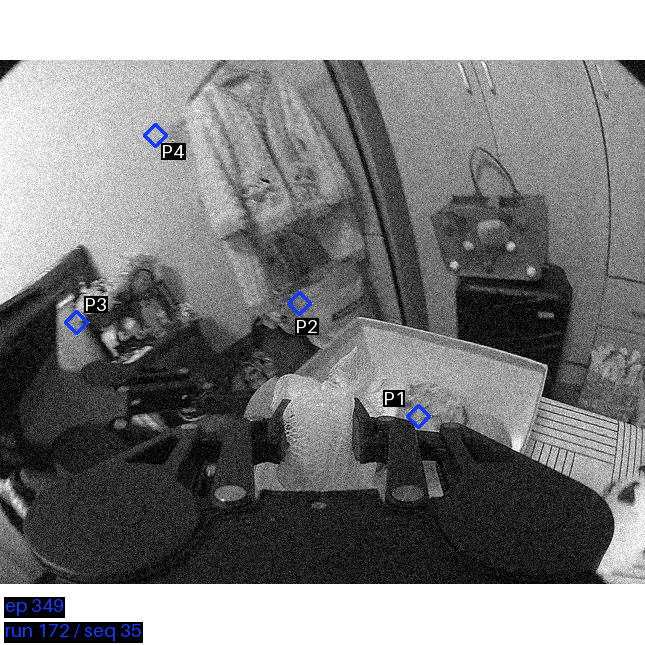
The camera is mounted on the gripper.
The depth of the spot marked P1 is 10 inches.
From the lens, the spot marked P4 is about 41 inches away.
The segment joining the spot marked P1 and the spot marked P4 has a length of 61 inches.
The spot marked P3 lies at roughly 39 inches from the camera.
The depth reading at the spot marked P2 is 48 inches.
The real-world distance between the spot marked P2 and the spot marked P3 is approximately 40 inches.
